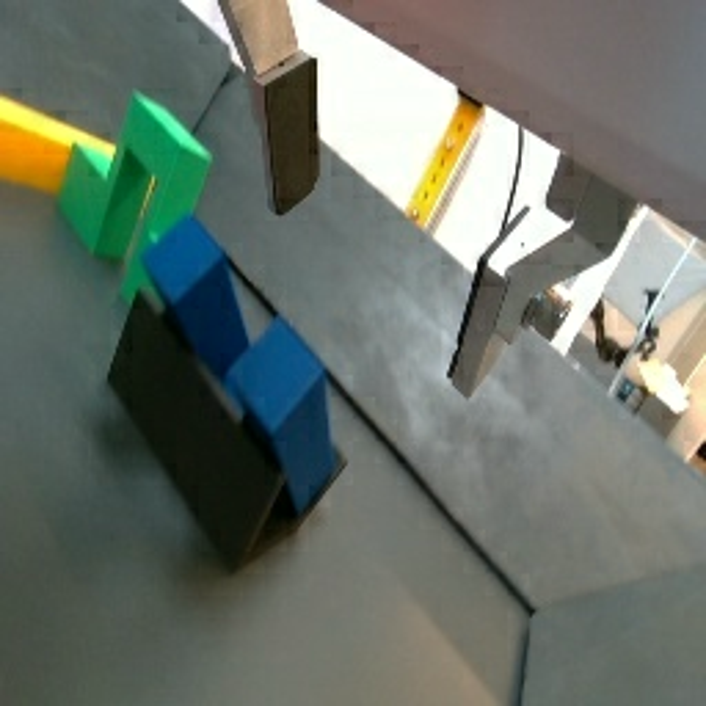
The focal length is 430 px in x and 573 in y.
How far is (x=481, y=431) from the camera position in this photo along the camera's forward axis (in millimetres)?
427

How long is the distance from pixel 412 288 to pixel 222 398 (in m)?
0.33

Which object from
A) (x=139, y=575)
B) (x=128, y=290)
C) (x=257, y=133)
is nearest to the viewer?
(x=139, y=575)

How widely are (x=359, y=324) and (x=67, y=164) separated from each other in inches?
11.53

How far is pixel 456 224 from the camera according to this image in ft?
2.19

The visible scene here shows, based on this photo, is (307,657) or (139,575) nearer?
(139,575)

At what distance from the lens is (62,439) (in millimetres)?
205

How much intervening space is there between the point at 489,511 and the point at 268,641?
258 millimetres

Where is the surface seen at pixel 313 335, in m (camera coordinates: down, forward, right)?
(-0.017, 0.468, -0.034)

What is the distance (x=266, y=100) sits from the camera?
0.14m

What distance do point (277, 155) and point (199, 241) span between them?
0.264ft

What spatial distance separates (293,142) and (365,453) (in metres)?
0.27

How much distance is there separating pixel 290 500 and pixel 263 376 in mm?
80

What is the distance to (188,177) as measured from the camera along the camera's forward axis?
0.31 metres

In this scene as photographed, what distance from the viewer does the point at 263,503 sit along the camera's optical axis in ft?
0.66

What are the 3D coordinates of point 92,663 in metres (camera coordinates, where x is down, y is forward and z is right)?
(0.081, 0.149, -0.088)

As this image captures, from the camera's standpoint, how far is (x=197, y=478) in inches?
8.66

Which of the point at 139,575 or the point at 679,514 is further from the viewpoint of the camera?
the point at 679,514

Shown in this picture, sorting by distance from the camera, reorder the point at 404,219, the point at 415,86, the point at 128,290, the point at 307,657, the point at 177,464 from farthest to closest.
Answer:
the point at 415,86
the point at 404,219
the point at 128,290
the point at 177,464
the point at 307,657

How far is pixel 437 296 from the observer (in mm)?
494

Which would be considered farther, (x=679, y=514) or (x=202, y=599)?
(x=679, y=514)

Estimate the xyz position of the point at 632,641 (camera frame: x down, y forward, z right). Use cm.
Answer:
(15.0, 29.9, 20.2)

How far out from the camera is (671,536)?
393 millimetres
